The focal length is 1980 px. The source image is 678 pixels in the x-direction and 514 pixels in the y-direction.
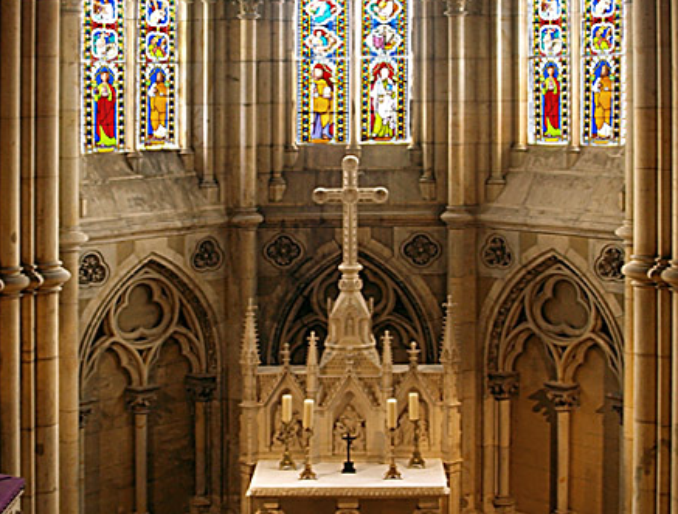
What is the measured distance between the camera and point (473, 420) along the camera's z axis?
83.3ft

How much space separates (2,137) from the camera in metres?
18.1

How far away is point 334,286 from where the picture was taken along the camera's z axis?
2582 centimetres

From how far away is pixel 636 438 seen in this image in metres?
18.7

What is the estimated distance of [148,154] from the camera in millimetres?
25034

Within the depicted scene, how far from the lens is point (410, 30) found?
26.0 m

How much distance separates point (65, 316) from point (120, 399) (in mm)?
4049

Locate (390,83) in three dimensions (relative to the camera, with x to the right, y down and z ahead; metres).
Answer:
(0.67, -2.27, 26.14)

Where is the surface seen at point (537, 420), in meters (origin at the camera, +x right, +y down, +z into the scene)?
(2.54, 2.08, 25.20)

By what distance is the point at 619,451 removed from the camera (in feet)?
79.1

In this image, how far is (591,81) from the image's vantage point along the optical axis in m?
25.0

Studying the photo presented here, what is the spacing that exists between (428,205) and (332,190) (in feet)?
6.89

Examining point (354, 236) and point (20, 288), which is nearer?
point (20, 288)

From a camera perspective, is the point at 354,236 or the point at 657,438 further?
the point at 354,236

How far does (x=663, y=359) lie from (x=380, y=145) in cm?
841

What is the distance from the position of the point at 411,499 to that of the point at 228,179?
539 centimetres

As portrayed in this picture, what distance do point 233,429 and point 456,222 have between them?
12.8 ft

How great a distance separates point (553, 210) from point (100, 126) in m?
5.72

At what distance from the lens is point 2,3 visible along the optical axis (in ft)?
59.2

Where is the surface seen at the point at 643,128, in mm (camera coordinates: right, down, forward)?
(2857, -1207, 18676)

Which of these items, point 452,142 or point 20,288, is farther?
point 452,142
